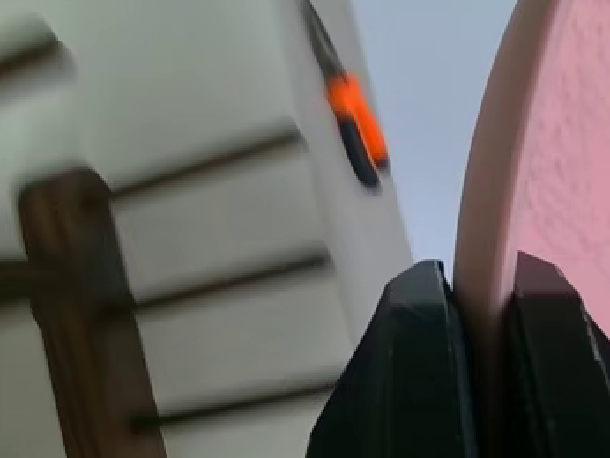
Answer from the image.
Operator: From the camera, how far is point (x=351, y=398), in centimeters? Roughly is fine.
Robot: 7 cm from the camera.
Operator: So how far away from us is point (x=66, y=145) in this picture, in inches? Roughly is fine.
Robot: About 11 in.
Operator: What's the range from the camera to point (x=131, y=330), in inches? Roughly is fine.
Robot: 10 in from the camera.
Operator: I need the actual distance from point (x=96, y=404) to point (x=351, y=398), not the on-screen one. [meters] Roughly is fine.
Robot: 0.19 m
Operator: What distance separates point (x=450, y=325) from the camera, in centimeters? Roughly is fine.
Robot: Around 7 cm.
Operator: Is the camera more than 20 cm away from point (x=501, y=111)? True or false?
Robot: false
